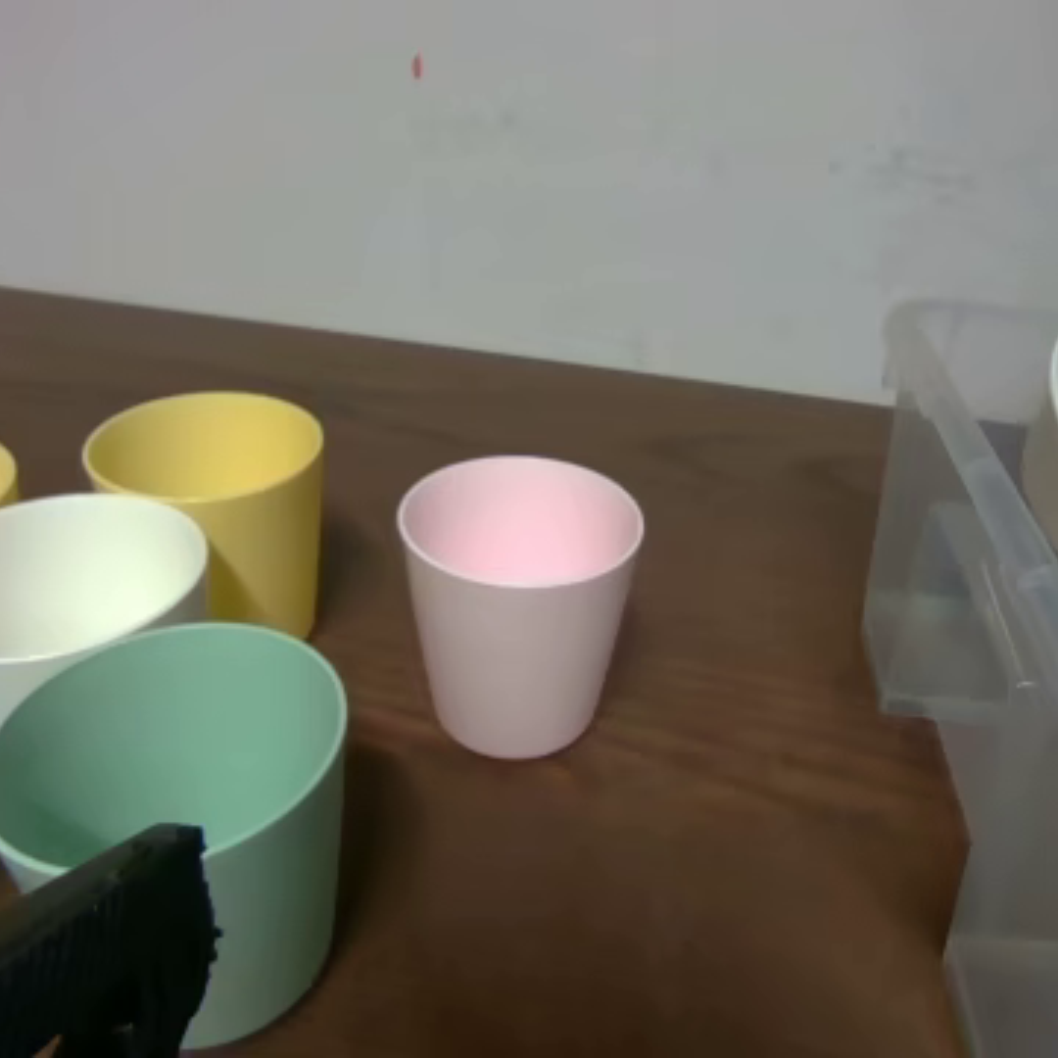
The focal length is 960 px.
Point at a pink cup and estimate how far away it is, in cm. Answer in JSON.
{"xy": [518, 527], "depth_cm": 34.2}
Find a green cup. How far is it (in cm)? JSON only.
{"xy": [186, 730], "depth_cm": 25.4}
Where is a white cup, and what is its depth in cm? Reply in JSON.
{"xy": [69, 571], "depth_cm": 29.1}
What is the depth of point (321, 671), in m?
0.234
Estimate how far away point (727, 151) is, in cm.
54.5
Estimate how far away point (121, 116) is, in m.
0.579
